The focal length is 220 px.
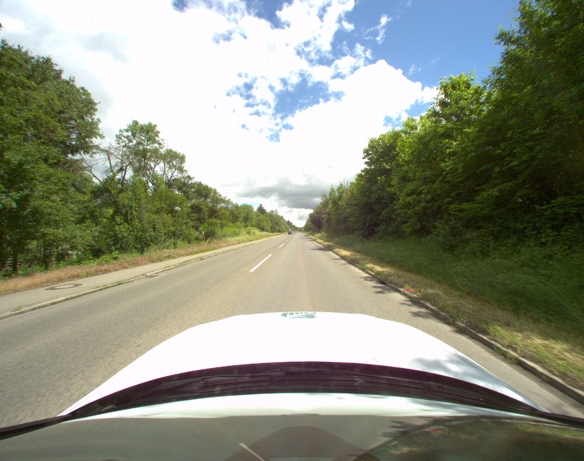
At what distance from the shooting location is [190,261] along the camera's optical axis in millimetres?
12635

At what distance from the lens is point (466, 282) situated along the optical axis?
5832 millimetres

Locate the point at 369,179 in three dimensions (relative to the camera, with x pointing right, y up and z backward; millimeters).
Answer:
(6388, 4213, -18919)

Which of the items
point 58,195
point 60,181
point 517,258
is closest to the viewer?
point 517,258

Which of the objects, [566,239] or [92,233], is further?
[92,233]

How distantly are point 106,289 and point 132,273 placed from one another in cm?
239

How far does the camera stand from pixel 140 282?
7560 mm

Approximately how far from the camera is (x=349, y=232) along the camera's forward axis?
30.6 metres

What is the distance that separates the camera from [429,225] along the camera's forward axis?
36.1 feet

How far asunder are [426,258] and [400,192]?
5440 millimetres

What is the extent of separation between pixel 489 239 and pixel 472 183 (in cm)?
218

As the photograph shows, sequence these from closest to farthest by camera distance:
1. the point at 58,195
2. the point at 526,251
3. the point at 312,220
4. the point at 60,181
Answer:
the point at 526,251 < the point at 60,181 < the point at 58,195 < the point at 312,220

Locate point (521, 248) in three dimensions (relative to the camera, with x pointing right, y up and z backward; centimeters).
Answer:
(645, -54, -626)

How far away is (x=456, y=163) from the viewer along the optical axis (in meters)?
7.94

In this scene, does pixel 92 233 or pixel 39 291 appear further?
pixel 92 233

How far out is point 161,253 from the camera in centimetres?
1331

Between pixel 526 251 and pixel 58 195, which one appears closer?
pixel 526 251

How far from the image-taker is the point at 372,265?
8.22 m

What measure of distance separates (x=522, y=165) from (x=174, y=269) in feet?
43.5

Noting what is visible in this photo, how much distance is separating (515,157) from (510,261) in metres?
3.03

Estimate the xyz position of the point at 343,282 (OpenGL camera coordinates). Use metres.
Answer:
(1.40, -1.56, -6.46)

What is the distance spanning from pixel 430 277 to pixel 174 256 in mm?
14124

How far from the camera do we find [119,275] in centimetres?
873
